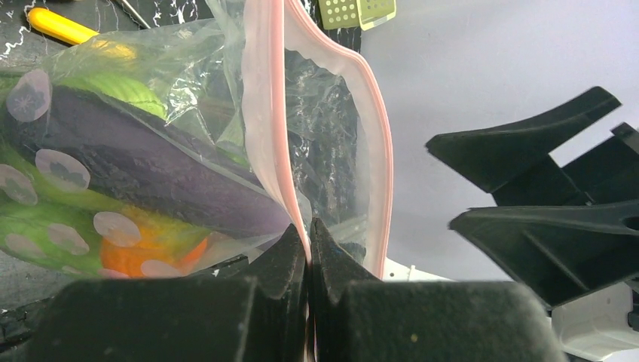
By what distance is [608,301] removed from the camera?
201mm

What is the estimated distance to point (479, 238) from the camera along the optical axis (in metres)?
0.178

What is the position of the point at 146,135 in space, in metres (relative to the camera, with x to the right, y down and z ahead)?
(-0.075, -0.022, 0.146)

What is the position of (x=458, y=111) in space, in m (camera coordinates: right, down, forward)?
(0.330, -0.164, 0.739)

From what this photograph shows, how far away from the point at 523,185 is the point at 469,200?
0.539 m

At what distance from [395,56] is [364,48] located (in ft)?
0.270

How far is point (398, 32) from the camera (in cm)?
79.1

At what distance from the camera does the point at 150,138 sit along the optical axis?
0.146 m

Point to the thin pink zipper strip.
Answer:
[264,113]

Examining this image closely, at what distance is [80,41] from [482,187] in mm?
362

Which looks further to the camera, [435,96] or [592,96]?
[435,96]

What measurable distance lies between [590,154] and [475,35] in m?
0.591

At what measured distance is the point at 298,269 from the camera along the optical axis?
88mm

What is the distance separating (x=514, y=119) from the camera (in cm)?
68.4

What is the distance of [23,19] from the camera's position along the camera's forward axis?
260mm

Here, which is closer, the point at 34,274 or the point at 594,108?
the point at 594,108

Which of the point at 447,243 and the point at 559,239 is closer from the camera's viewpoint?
the point at 559,239

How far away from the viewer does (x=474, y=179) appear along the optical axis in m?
0.250
